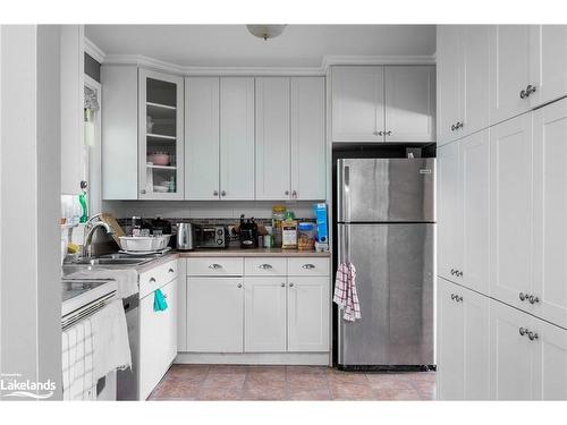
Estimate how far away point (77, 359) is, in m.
1.40
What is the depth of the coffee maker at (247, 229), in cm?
347.3
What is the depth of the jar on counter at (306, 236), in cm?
342.6
